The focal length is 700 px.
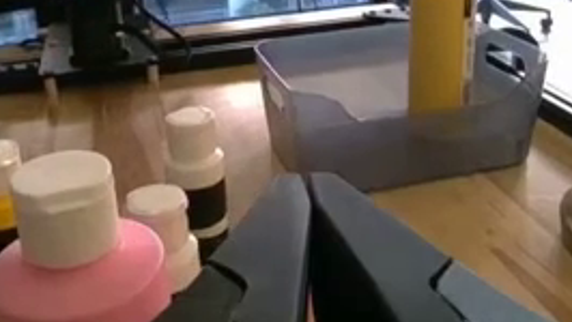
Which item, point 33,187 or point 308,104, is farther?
point 308,104

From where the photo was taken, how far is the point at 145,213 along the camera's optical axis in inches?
11.54

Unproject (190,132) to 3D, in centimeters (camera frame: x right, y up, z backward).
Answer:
(-5.2, 1.6, -37.7)

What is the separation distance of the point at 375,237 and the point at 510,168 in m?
0.470

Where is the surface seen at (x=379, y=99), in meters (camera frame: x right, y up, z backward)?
(0.081, 0.055, -0.616)

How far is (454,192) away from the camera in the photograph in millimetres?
502

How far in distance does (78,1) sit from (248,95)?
0.685ft

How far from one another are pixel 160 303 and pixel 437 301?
0.137 metres

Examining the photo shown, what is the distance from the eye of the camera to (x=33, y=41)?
84.3cm

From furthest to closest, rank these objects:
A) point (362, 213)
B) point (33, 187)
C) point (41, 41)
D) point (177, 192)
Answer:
1. point (41, 41)
2. point (177, 192)
3. point (33, 187)
4. point (362, 213)

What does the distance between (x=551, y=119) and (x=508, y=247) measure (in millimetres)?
202

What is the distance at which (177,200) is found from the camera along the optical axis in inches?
11.83

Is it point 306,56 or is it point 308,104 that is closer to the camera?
point 308,104

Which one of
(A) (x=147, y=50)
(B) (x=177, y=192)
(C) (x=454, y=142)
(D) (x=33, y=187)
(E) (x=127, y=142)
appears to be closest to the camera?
(D) (x=33, y=187)

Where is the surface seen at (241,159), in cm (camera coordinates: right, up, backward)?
(-3.6, 0.2, -56.2)

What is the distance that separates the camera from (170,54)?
76.2 centimetres

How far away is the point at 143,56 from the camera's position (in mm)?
749

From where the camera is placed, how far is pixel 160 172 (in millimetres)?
548

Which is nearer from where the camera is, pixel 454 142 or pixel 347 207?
pixel 347 207

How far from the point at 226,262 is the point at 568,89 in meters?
0.601

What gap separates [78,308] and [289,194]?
10.3 cm

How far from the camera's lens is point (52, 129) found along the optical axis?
633 millimetres

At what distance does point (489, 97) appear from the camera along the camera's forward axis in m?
0.542
